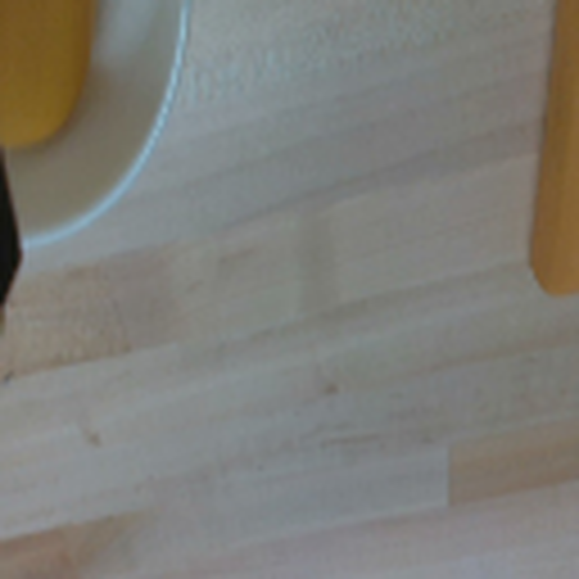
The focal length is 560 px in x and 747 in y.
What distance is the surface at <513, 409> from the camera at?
From the lens, the surface at <513, 409> is about 260 millimeters away.
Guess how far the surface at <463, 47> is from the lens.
The depth of the surface at <463, 47> is 182 millimeters.
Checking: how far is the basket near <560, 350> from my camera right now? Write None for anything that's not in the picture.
None
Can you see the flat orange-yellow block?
Yep
